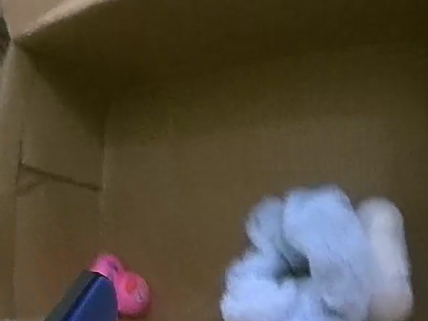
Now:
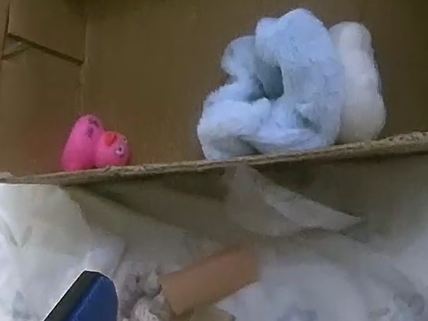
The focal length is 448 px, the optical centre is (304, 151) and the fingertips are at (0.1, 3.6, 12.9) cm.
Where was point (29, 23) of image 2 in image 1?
[45, 152]
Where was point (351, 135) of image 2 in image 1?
out of view
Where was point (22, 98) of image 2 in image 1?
[39, 232]
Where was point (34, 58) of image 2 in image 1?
[51, 189]
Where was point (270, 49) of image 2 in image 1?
[298, 240]
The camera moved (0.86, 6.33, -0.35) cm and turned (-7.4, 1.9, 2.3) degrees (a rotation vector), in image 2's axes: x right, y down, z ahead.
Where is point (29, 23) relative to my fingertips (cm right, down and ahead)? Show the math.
In image 1: (45, 152)
Lens distortion: too large to triangulate
Estimated depth ≈ 26.1 cm
Right of the camera ≈ -19.2 cm
Down from the camera ≈ -8.9 cm
Offset = (right, down, depth) − fingertips = (-19.2, -8.9, 26.1) − (0.1, 3.6, 12.9) = (-19.3, -12.5, 13.2) cm
Would the fingertips close on that exact spot? no
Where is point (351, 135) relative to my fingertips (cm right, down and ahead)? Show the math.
In image 1: out of view, so can't triangulate
Estimated depth ≈ 21.9 cm
Right of the camera = (x − centre x) × depth ÷ focal length = (351 − 304) × 21.9 ÷ 448 = 2.3 cm
Down from the camera = (y − centre y) × depth ÷ focal length = (135 − 151) × 21.9 ÷ 448 = -0.8 cm
Offset = (right, down, depth) − fingertips = (2.3, -0.8, 21.9) − (0.1, 3.6, 12.9) = (2.2, -4.4, 9.0) cm
Would the fingertips close on that exact spot? no
